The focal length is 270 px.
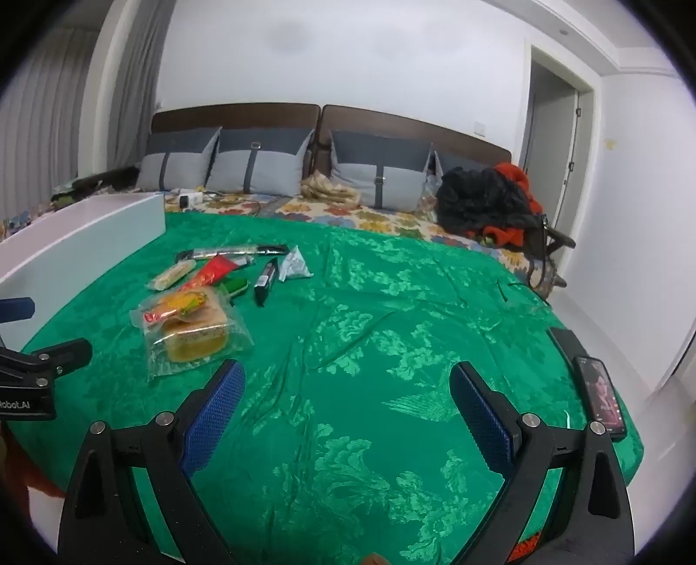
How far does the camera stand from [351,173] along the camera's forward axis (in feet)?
4.35

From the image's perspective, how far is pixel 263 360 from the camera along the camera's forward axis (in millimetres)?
262

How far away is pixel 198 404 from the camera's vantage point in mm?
74

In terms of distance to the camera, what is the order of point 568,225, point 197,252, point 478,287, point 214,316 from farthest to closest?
point 568,225
point 478,287
point 197,252
point 214,316

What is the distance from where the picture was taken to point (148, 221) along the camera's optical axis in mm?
458

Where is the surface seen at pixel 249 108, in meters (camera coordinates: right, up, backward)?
(-0.582, 1.100, -1.310)

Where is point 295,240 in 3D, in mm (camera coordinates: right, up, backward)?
(-105, 102, -575)

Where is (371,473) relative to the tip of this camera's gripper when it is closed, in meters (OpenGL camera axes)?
(0.020, -0.107, -0.042)

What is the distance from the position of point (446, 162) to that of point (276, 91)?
1.12m

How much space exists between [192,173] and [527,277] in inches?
73.16

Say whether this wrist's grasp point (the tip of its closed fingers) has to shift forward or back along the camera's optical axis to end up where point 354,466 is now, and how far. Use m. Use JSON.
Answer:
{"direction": "forward", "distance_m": 0.046}

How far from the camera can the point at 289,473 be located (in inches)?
6.39

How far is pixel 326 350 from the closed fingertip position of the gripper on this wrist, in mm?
167

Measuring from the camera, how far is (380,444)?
0.644 ft

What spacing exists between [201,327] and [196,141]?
62.54 inches

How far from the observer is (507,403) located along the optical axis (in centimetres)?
7.4

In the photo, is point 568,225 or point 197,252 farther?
point 568,225

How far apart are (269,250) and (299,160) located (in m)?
1.07

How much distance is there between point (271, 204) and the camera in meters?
1.15

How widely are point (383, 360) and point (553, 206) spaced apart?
8.331 feet

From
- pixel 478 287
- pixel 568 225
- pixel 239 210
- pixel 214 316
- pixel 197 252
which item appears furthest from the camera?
pixel 568 225

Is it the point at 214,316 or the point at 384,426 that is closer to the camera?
the point at 384,426

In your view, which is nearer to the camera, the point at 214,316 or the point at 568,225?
the point at 214,316

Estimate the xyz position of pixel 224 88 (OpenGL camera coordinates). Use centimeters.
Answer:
(-79.0, 131.8, -128.2)

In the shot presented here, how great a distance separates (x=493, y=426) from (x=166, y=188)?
1749 millimetres

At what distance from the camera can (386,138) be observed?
4.325ft

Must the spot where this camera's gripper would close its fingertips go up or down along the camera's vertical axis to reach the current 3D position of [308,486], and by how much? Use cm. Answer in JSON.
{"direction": "down", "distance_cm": 10.8}
